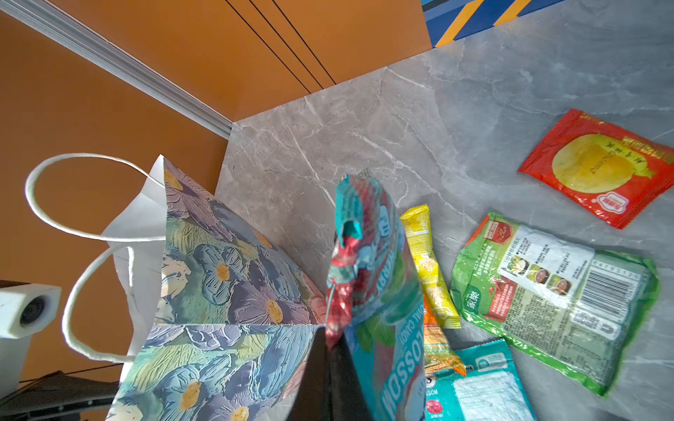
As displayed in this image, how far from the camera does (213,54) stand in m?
0.506

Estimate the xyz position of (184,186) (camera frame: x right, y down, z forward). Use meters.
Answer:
(-0.151, -0.019, 0.245)

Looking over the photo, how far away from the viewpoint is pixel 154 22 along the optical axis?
45.4cm

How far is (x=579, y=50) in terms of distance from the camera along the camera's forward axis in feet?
0.960

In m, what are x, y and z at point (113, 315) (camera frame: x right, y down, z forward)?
(-0.500, 0.238, 0.544)

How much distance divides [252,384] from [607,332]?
34.4 centimetres

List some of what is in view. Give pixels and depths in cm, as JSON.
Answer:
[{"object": "yellow stick", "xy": [427, 261], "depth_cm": 29.4}, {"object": "red packet", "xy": [601, 167], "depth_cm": 24.3}]

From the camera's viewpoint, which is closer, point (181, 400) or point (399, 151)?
point (181, 400)

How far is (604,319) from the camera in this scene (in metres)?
0.217

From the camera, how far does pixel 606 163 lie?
242mm

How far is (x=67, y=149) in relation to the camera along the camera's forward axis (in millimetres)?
488

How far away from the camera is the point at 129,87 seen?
570mm

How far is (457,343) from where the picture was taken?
0.283 meters

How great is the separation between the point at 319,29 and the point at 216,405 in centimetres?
51.4

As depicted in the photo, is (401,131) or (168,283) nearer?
(168,283)

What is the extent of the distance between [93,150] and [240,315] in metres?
0.579

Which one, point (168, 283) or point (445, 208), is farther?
point (445, 208)

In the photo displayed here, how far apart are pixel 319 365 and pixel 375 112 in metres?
0.439
